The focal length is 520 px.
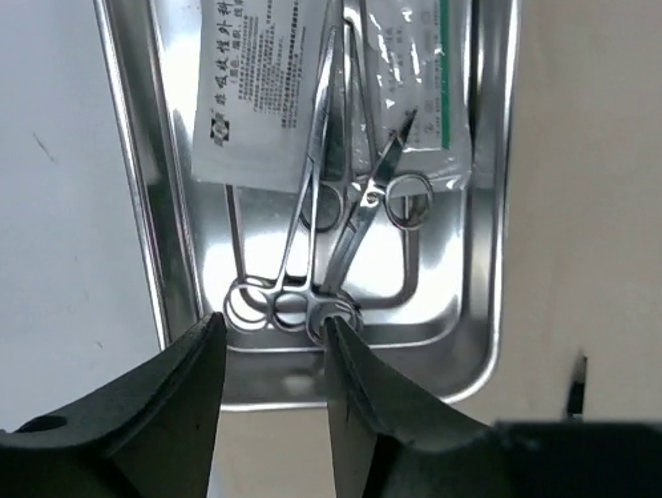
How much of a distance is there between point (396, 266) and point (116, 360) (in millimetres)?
170

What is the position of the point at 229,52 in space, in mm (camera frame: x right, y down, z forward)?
(-45, -87, 230)

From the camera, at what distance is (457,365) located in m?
0.27

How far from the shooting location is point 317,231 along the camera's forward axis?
10.35 inches

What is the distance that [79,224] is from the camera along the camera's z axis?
0.27 meters

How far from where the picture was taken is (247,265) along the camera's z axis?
0.27 metres

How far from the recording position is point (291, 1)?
223 millimetres

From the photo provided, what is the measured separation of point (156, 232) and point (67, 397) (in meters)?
0.15

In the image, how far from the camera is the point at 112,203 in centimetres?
26.4

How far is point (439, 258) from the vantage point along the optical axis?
26.9 centimetres

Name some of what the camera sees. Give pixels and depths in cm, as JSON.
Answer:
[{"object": "steel tray", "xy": [153, 207], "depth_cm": 22.8}]

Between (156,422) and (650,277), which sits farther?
(650,277)

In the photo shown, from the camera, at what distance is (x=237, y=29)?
0.23m

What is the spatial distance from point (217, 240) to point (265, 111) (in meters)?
0.07

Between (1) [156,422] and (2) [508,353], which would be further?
(2) [508,353]

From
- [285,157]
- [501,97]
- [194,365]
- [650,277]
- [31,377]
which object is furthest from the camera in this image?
[31,377]

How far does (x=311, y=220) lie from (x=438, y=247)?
65mm

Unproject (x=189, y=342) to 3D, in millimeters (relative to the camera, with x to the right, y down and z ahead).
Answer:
(-32, 21, 115)
